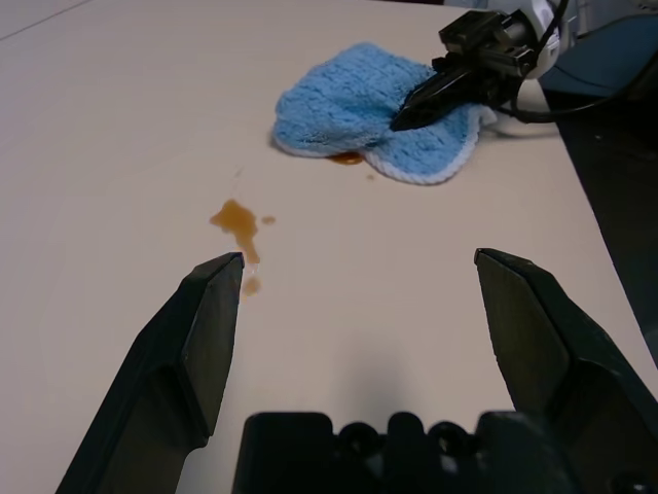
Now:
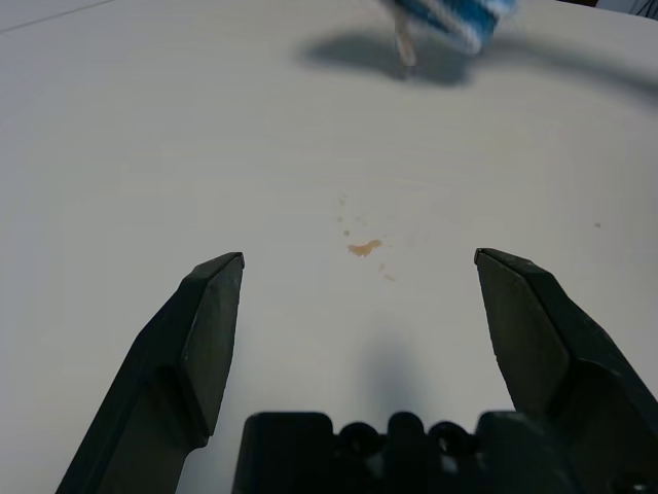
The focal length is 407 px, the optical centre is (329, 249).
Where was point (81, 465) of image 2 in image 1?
on the gripper
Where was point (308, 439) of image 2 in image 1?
on the gripper
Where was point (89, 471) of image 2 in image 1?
on the gripper
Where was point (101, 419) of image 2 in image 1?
on the gripper
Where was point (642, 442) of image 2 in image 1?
on the gripper
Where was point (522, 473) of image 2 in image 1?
on the gripper
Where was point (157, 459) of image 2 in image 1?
on the gripper
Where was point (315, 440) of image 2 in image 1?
on the gripper
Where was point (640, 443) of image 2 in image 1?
on the gripper
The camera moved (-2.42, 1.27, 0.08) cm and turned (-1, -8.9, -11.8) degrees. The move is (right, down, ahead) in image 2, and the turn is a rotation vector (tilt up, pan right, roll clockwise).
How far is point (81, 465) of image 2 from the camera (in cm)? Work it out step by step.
Same point in image 1: it moves with the camera, so can't triangulate
Estimated depth: about 6.1 cm
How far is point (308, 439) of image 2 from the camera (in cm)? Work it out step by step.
Same point in image 1: it moves with the camera, so can't triangulate
Estimated depth: about 6.2 cm
